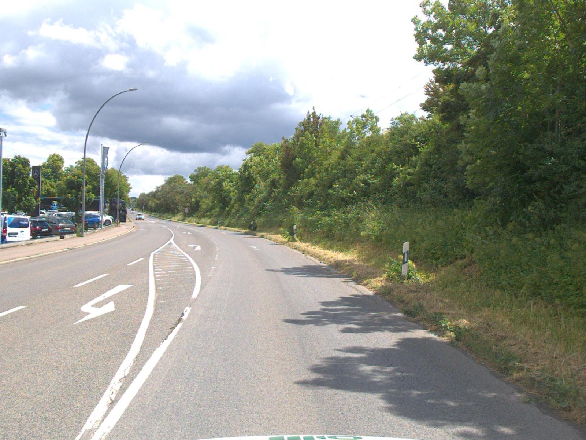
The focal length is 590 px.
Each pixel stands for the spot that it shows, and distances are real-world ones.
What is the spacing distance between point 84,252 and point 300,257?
9869mm

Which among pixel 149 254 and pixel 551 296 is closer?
pixel 551 296

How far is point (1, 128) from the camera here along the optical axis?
82.1 feet

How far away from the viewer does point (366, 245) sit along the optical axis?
22383 mm

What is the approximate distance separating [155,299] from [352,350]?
5.11 m

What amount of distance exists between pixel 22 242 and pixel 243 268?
46.5ft

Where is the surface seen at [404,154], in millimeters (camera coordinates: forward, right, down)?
(25099, 4739, -2640)

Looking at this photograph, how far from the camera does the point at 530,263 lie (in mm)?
10112

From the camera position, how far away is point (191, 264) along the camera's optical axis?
1916 cm

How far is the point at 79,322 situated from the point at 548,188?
8427mm

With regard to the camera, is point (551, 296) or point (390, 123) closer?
point (551, 296)

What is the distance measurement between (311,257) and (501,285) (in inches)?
520

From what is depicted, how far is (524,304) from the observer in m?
9.14

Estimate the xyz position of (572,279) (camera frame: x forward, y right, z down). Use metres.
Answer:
(8.45, 3.97, 0.81)

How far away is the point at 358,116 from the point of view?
3932 centimetres

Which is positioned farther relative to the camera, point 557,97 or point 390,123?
point 390,123

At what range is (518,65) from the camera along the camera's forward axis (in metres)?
12.4

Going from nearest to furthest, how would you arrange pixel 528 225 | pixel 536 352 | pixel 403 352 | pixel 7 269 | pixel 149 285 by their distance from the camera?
1. pixel 536 352
2. pixel 403 352
3. pixel 528 225
4. pixel 149 285
5. pixel 7 269

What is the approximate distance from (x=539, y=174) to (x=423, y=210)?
9.08m

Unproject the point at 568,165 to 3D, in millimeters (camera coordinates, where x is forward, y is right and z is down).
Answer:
(10064, 4668, -869)

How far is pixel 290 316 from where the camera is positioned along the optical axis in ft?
30.5

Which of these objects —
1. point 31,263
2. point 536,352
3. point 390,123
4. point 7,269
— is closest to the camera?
point 536,352

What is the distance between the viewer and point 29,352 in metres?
6.54
